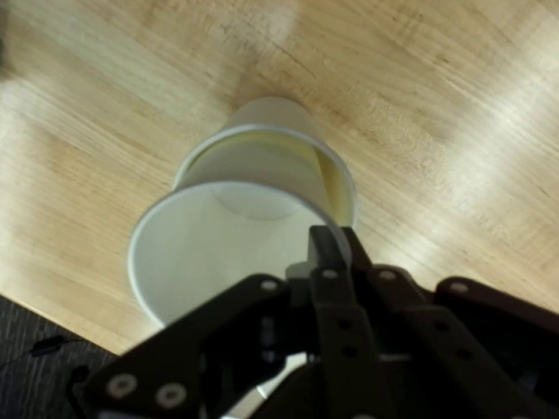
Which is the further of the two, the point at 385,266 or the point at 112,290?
the point at 112,290

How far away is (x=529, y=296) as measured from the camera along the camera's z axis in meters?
0.30

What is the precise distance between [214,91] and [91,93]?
0.07m

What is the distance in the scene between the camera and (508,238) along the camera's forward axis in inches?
11.02

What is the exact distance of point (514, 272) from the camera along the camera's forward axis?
292mm

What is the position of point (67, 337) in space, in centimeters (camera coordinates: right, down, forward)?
(-84.4, 50.8, 165.7)

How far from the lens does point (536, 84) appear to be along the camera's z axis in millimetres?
236

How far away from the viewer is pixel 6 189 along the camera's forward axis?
27.9cm

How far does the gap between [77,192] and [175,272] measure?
0.454ft

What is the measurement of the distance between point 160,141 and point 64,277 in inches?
5.48

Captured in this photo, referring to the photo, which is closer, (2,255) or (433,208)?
(433,208)

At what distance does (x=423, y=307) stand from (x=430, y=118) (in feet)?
0.55

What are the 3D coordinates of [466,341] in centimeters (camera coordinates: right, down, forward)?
(4.0, 2.8, 9.3)

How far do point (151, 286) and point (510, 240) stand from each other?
0.752 feet

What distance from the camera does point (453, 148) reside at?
25.4 cm

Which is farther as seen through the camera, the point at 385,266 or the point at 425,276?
the point at 425,276

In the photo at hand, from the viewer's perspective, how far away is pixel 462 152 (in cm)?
25.4

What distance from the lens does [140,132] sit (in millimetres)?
257

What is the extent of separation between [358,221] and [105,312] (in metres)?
0.21

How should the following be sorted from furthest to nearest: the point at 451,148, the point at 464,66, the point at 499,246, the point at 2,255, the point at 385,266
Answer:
1. the point at 2,255
2. the point at 499,246
3. the point at 451,148
4. the point at 464,66
5. the point at 385,266

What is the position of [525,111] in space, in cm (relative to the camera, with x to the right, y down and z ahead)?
(13.5, -5.4, 24.3)

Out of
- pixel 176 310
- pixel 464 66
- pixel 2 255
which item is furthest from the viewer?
pixel 2 255

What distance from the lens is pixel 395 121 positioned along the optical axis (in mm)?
248
